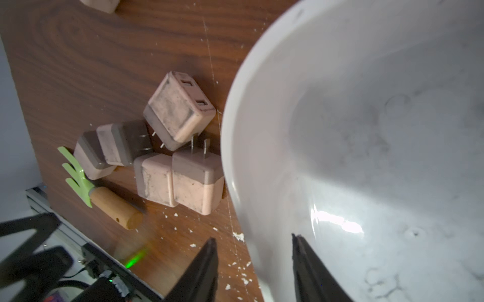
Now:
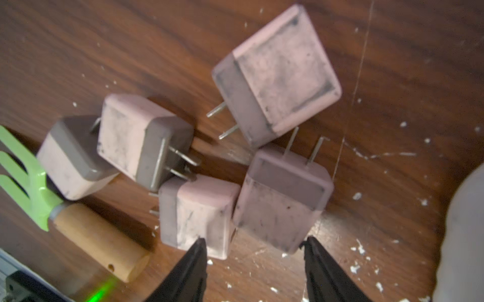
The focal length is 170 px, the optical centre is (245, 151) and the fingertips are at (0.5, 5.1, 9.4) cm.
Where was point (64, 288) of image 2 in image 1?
[115, 253]
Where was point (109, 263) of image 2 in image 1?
[116, 218]
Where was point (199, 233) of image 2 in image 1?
[156, 189]
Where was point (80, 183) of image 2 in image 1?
[94, 170]
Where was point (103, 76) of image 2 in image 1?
[99, 104]
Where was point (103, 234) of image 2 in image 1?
[113, 201]
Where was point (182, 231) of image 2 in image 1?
[147, 188]
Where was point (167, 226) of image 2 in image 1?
[139, 185]
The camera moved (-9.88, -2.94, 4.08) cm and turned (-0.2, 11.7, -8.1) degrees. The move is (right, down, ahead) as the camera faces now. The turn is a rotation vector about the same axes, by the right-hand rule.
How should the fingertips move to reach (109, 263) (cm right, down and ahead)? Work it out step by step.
Match in image 1: (116, 218)
Lens distortion: small
With the camera's turn undone = (116, 218) rotated by (0.2, -11.7, 8.1) degrees = (40, 206)
Parallax in x = 40 - 109 = -69 px
Pixels from centre = 40 - 245 = -205 px
Depth = (focal length * move right - pixels from centre * move ahead) / parallax = (170 * (-9.88) - (-205) * 4.08) / (-69) = (-1679.6 - (-836.4)) / (-69) = -843.2 / (-69) = 12.2 cm
Right of the camera: about -9.8 cm
Down from the camera: about 7.5 cm
From the fingertips = (right, down, depth) - fingertips = (-9.8, 7.5, 12.2) - (0.5, 5.1, 9.4) = (-10.3, 2.4, 2.8) cm
Would the fingertips close on that exact spot? no
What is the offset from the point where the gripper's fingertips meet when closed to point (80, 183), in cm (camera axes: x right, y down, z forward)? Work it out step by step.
Match in image 1: (94, 170)
Lens distortion: small
With the camera's turn undone = (94, 170) rotated by (0.2, -11.7, 8.1) degrees = (15, 144)
Parallax in x = 15 - 80 = -65 px
Pixels from centre = 15 - 245 = -230 px
Depth = (focal length * move right - pixels from centre * move ahead) / parallax = (170 * (-9.88) - (-230) * 4.08) / (-65) = (-1679.6 - (-938.4)) / (-65) = -741.2 / (-65) = 11.4 cm
Right of the camera: about -11.2 cm
Down from the camera: about 2.0 cm
From the fingertips = (right, down, depth) - fingertips = (-11.2, 2.0, 11.4) - (0.5, 5.1, 9.4) = (-11.7, -3.1, 2.0) cm
Would the fingertips close on that exact spot? no
